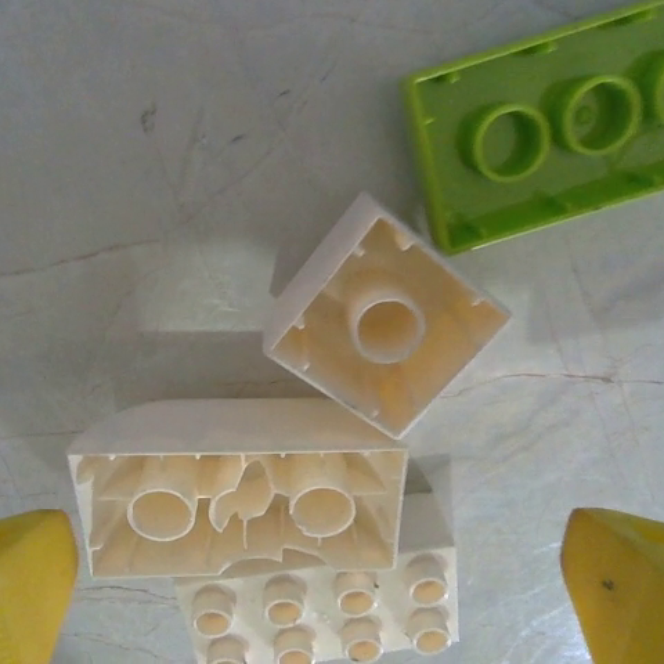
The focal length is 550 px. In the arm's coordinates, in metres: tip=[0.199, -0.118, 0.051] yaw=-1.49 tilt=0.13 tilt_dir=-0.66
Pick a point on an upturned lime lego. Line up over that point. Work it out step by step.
Upturned lime lego: at (591, 116)
Spot straight below the gripper: (310, 484)
Error right in the picture ≈ 0.052 m
Error up in the picture ≈ 0.068 m
Picture right, in the arm's axes = (cos(yaw), sin(yaw)) = (cos(-1.49), sin(-1.49)) = (0.081, -0.997)
Picture up, in the arm's axes = (-sin(yaw), cos(yaw)) = (0.997, 0.081)
Move = error right × picture right + error up × picture up = 0.052 × (0.081, -0.997) + 0.068 × (0.997, 0.081) = (0.072, -0.046) m
Target = tip + move = (0.199, -0.118) + (0.072, -0.046) = (0.271, -0.164) m
Length of the move = √(0.072² + (-0.046)²) = 0.085 m
Lined up before the move (within 0.02 m)? 0.085 ≥ 0.02, so no
